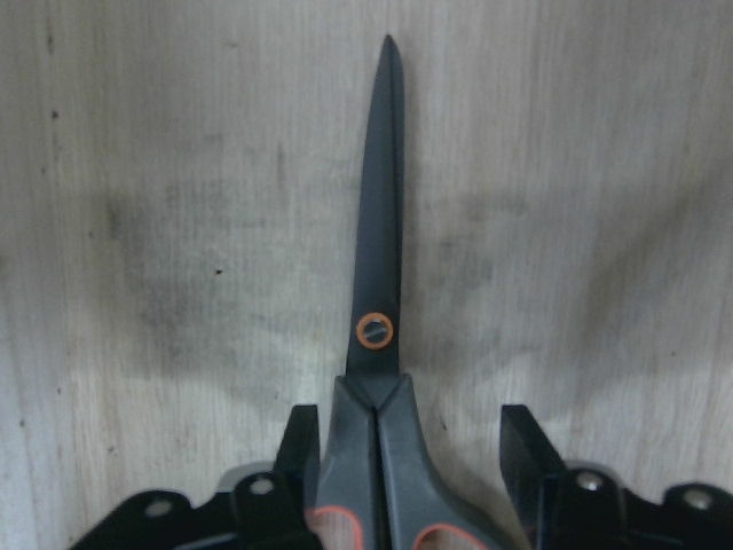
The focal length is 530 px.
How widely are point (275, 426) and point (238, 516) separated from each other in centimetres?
6.2

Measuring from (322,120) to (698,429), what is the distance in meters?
0.15

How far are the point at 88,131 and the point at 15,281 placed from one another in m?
0.05

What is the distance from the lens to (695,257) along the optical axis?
15.7cm

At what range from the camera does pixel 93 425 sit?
0.16 metres

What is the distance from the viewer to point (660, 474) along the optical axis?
0.17m

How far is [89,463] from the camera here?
0.16 meters

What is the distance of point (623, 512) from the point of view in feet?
0.34

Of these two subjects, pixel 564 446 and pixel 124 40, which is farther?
pixel 564 446

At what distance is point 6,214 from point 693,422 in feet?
0.70

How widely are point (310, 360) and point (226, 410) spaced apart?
0.102ft

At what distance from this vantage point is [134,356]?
6.33 inches

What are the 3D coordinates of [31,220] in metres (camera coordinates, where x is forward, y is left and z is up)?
(0.150, 0.097, 0.015)

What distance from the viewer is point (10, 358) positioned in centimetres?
15.3

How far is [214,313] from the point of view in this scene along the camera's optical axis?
6.28 inches

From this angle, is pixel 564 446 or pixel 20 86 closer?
pixel 20 86

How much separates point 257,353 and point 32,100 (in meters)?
0.09

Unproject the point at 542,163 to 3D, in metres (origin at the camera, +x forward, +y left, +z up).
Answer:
(0.151, -0.049, 0.032)

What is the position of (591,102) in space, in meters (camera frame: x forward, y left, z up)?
(0.148, -0.062, 0.048)

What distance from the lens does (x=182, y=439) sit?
0.541 ft
